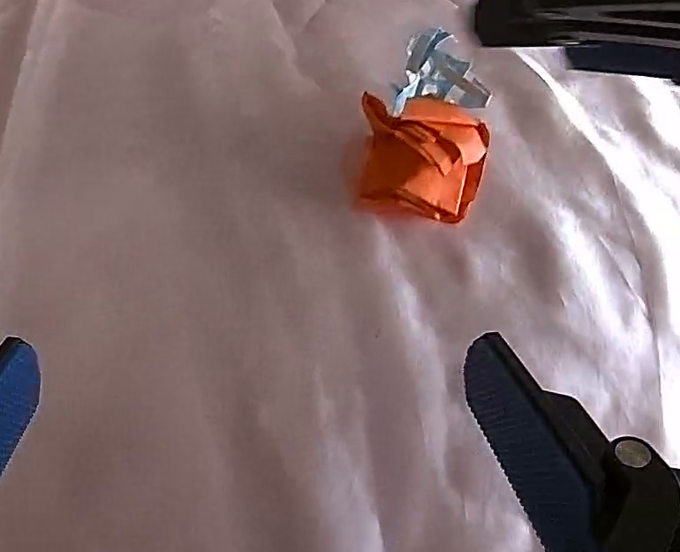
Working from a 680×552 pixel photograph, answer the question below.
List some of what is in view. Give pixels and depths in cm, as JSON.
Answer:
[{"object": "pink tablecloth", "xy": [94, 171], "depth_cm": 17.5}, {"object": "crumpled orange paper", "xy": [422, 162], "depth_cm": 17.4}, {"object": "silver-blue wrapper", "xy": [435, 71], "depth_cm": 18.4}]

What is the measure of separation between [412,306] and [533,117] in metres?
0.111

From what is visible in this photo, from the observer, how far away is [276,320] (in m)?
0.161

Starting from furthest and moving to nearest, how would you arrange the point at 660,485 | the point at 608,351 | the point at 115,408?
the point at 608,351
the point at 115,408
the point at 660,485

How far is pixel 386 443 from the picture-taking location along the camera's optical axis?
0.486 ft

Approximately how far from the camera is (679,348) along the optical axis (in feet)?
0.575

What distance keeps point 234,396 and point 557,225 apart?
130mm

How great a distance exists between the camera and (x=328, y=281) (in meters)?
0.170

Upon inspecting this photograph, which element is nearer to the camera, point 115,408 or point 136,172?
point 115,408

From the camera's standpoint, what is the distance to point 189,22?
0.221 metres

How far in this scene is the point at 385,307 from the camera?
168 mm

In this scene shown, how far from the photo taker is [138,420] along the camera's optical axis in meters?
0.139

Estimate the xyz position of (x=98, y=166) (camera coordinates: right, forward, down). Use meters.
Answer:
(-0.085, 0.176, -0.037)

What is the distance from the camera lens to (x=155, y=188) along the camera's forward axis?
175mm

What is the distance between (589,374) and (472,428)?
0.047 m

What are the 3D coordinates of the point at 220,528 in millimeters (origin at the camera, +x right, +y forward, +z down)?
(-29, 130, 67)

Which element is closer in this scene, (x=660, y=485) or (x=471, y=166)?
(x=660, y=485)

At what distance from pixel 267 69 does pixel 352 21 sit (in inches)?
2.20
